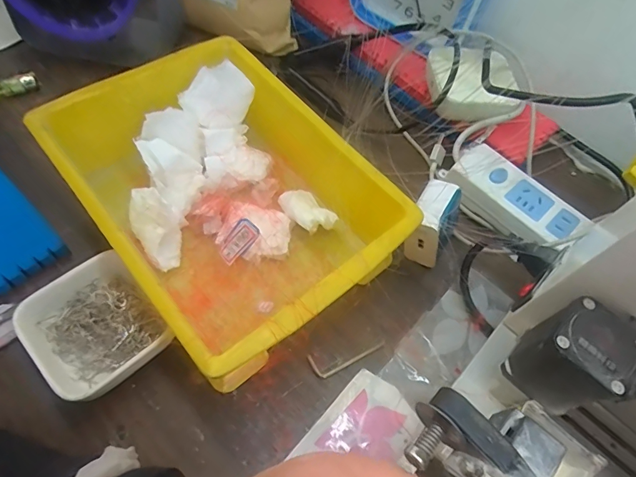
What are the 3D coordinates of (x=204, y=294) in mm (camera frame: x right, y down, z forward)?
(-87, 43, 324)

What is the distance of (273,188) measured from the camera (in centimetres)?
37.4

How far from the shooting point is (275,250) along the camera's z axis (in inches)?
13.18

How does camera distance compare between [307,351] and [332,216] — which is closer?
[307,351]

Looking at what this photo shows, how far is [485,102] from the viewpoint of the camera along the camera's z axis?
15.61 inches

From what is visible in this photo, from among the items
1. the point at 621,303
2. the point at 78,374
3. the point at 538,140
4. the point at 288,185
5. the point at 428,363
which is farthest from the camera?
the point at 538,140

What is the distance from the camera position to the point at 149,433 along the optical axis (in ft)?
0.923

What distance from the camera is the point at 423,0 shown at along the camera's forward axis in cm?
43.3

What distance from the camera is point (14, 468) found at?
0.632 feet

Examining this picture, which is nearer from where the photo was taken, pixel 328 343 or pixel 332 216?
pixel 328 343

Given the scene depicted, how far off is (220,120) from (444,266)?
0.226m

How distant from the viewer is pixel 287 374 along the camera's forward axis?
30.4 centimetres

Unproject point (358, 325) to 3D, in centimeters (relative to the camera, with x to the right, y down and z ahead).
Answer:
(3.2, 6.8, 33.0)

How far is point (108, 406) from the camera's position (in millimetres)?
285

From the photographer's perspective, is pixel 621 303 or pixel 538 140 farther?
pixel 538 140

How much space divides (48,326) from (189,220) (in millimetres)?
125

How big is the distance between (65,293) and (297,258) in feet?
0.547

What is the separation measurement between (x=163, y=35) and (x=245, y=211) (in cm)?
24.7

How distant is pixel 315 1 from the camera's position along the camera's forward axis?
482mm

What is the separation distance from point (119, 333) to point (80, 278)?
51 mm

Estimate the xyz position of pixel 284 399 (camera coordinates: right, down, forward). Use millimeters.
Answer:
(-23, 113, 297)

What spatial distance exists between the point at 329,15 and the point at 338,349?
14.46 inches

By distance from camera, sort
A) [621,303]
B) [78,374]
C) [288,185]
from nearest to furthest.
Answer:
[621,303]
[78,374]
[288,185]
